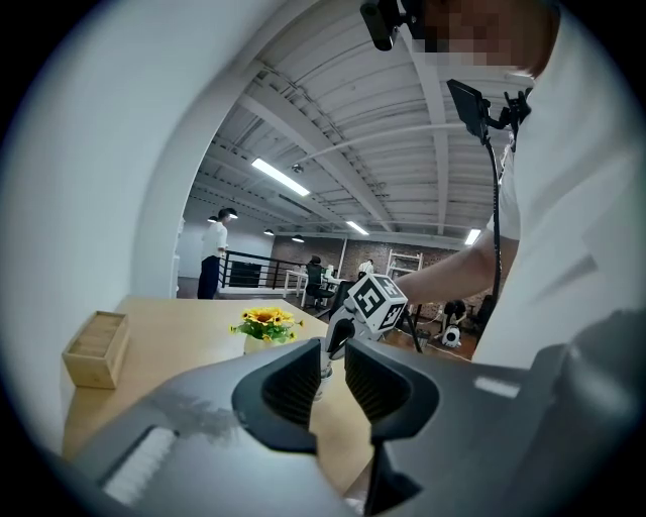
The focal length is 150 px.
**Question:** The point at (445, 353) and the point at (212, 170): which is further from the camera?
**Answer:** The point at (212, 170).

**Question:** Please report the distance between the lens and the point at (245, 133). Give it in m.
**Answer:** 1.8 meters.

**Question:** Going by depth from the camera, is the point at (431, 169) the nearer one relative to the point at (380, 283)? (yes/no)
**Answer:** No.

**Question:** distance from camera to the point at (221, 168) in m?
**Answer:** 2.7 meters.

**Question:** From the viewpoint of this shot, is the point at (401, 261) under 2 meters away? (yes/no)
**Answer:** No.

